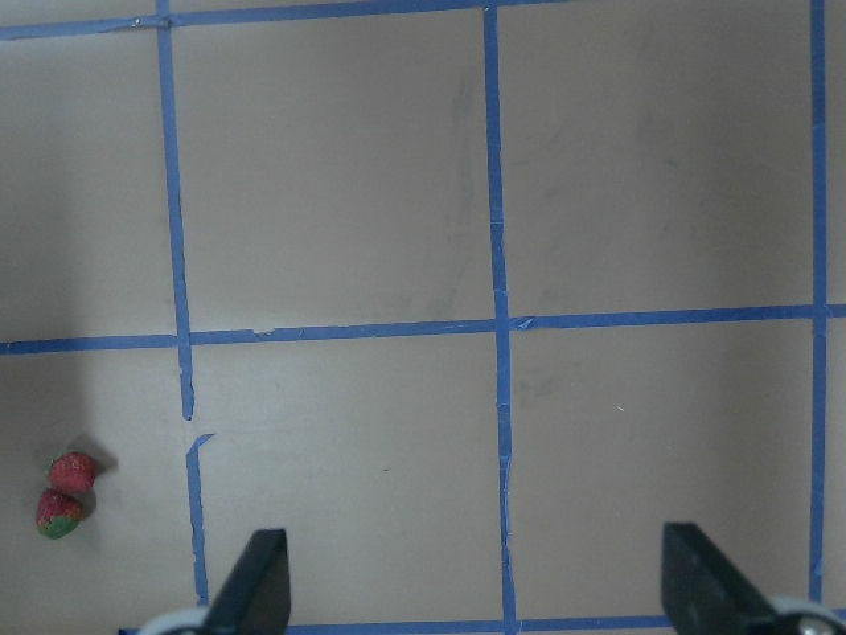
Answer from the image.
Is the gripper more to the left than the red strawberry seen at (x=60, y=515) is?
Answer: no
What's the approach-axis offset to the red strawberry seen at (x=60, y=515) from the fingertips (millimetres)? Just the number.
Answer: 286
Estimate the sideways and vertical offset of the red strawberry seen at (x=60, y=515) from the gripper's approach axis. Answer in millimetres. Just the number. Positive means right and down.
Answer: (-290, 120)
